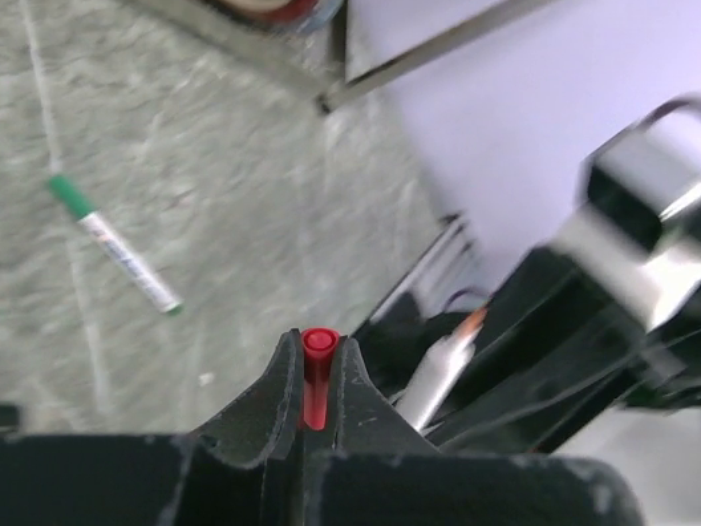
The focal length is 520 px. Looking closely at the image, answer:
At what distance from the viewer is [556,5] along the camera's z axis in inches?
22.98

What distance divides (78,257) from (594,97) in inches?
22.28

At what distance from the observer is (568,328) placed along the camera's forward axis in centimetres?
22.7

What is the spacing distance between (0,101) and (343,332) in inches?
13.56

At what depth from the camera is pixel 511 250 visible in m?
0.76

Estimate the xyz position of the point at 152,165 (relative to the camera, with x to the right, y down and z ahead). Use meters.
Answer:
(-0.150, -0.074, 0.395)

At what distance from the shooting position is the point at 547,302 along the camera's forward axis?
225 mm

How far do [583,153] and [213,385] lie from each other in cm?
51.7

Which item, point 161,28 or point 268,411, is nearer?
point 268,411

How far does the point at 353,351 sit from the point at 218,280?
31.8 cm

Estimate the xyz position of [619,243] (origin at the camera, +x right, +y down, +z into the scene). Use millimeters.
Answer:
(115, -8, 223)

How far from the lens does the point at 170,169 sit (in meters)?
0.41

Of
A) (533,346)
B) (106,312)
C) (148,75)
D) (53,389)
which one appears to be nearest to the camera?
(533,346)

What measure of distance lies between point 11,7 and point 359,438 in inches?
15.31

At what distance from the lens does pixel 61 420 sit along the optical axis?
31.6 cm

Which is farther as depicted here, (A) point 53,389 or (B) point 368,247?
(B) point 368,247

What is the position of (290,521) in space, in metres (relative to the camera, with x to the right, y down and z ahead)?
(-0.008, 0.033, 0.065)

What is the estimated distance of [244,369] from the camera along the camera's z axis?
43.0 centimetres

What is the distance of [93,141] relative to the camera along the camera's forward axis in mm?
363

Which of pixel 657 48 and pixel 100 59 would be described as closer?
pixel 100 59

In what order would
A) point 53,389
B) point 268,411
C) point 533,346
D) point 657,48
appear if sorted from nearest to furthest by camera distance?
point 268,411 < point 533,346 < point 53,389 < point 657,48

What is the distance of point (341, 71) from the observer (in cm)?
54.1

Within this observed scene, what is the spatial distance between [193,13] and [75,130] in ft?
0.44
